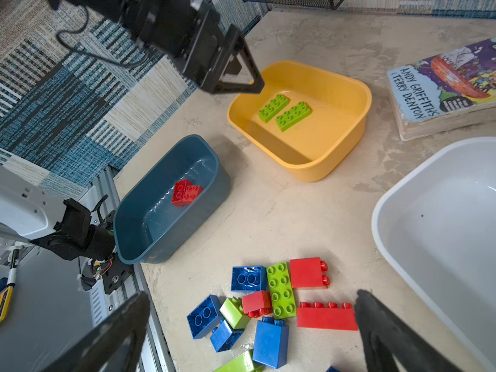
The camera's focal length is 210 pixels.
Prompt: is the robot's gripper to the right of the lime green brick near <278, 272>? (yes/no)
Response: No

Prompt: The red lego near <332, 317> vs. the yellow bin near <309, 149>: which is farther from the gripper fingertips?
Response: The yellow bin

